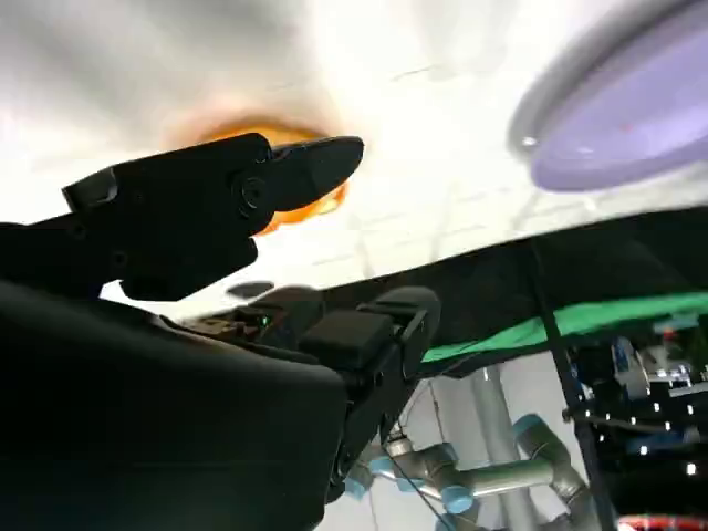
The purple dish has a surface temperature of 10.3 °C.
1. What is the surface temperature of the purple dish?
The purple dish has a surface temperature of 10.3 °C.
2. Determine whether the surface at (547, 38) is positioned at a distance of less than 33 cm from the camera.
Yes.
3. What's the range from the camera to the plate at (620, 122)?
29.2 cm.
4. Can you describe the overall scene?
A black gripper reaches over a bright white surface holding an orange object and a purple dish. Beyond the surface's edge are dark material and a green strip. A grey robot arm with blue joint caps and a cluttered dark area are in the background.
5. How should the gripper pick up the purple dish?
Pinch it gently by the rim
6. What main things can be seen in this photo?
Black gripper, purple dish, orange object, white surface, green strip, robot arm
